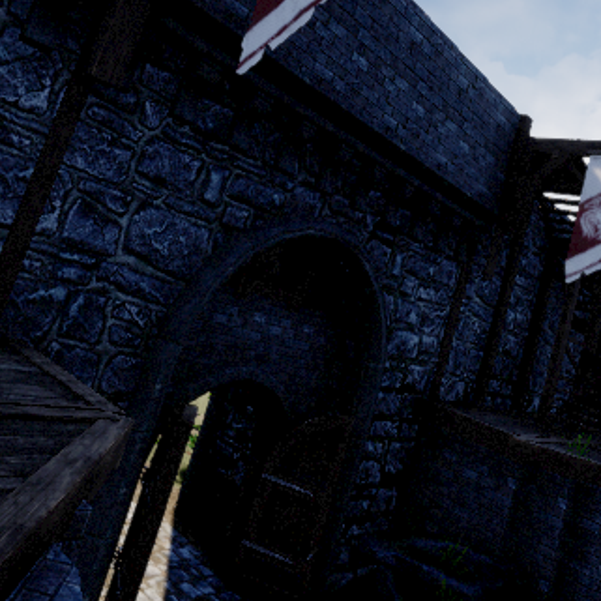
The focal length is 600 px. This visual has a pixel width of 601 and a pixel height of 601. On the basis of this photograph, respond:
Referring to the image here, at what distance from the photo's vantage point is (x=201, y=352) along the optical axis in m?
10.4

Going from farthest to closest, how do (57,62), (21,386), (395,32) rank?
(395,32), (57,62), (21,386)

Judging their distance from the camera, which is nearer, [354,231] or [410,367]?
[354,231]

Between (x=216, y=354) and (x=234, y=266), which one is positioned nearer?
(x=234, y=266)

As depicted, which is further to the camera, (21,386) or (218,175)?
(218,175)

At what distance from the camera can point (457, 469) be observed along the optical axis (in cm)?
1337

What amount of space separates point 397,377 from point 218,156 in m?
6.65

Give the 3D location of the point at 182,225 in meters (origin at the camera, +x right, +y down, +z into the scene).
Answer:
(-1.61, -1.10, 8.30)

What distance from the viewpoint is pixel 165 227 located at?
320 inches

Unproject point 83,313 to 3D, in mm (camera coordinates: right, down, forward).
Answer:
(-2638, 79, 7651)

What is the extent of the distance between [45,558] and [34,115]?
4.74 metres

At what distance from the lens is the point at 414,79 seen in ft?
34.0

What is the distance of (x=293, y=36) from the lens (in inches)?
322

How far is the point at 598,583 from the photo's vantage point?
12.0m

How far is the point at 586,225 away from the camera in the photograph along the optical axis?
39.3 ft

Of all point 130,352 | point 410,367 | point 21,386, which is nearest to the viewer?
point 21,386

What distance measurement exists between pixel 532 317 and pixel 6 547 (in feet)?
53.2

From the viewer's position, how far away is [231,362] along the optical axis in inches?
428

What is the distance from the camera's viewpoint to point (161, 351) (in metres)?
8.41

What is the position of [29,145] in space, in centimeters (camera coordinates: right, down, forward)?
(-299, -177, 660)

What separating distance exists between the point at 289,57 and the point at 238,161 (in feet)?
5.59

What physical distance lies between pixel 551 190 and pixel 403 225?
560 centimetres

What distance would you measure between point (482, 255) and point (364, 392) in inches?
192
